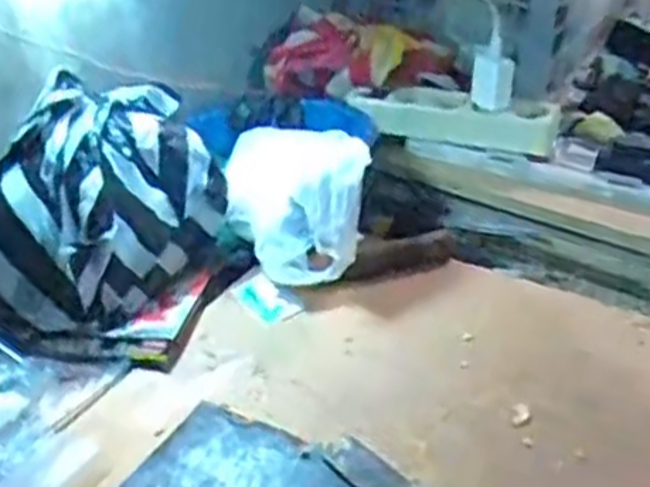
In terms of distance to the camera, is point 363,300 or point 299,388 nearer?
point 299,388

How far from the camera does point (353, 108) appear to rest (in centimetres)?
97.9

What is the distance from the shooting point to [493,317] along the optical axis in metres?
0.77

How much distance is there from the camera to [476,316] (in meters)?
0.77

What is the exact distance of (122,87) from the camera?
0.85 metres

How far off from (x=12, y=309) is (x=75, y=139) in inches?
6.33

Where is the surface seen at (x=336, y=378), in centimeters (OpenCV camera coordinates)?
(1.0, 11.5, 74.2)

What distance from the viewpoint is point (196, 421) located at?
2.225 feet

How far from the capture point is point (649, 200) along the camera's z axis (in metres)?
0.88

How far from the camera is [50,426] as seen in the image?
2.296ft

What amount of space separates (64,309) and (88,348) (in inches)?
1.64

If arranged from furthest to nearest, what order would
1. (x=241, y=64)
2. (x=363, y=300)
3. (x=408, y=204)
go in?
1. (x=241, y=64)
2. (x=408, y=204)
3. (x=363, y=300)

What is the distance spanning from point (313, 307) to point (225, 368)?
4.21 inches

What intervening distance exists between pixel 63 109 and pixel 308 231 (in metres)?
0.25

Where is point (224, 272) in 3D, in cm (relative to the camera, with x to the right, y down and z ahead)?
(-10.4, 3.0, 91.0)

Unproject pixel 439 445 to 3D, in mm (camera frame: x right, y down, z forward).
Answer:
(88, 155, 673)

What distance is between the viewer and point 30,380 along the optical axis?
0.74 m

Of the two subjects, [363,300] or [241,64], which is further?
[241,64]

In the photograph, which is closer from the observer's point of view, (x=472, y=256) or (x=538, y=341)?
(x=538, y=341)

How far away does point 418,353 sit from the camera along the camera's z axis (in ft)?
2.48

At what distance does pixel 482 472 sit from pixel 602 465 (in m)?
0.09

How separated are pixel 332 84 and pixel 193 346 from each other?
36.5 cm

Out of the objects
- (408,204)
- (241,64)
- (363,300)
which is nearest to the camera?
(363,300)
